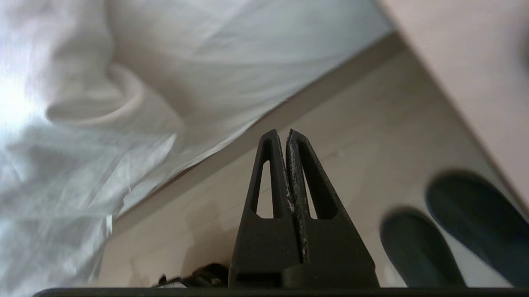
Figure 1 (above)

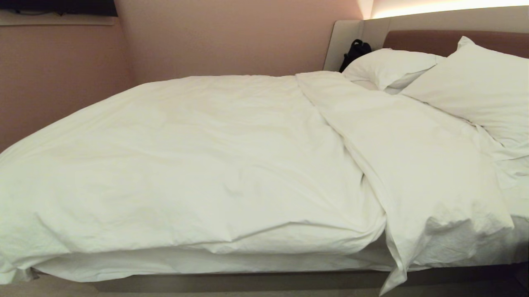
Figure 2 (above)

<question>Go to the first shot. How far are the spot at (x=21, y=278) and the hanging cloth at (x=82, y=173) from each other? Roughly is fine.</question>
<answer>20cm</answer>
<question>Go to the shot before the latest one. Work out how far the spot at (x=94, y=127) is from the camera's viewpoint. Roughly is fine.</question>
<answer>16cm</answer>
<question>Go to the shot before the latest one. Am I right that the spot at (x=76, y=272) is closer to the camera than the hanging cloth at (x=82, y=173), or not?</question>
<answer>no</answer>
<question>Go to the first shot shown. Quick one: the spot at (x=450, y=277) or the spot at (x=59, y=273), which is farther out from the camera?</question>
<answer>the spot at (x=450, y=277)</answer>
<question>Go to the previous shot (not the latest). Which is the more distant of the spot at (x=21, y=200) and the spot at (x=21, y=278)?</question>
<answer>the spot at (x=21, y=278)</answer>
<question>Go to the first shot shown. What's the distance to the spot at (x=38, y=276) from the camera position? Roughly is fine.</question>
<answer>31cm</answer>
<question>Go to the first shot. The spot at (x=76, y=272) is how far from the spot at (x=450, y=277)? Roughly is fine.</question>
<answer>66cm</answer>
